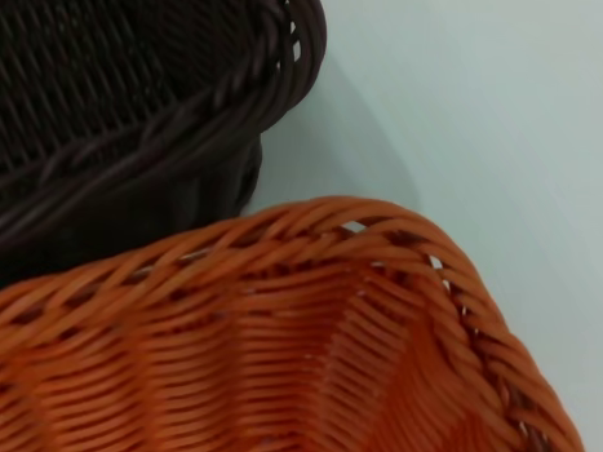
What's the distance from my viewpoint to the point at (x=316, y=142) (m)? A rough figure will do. Estimated at 0.35 m.
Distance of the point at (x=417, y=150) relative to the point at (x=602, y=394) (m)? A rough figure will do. Somewhere around 0.13 m.
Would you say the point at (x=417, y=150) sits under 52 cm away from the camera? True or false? True.
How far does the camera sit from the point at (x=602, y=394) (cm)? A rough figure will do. Approximately 30 cm.
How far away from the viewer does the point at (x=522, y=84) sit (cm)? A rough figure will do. It's about 36 cm away.
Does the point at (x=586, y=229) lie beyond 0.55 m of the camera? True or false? False.
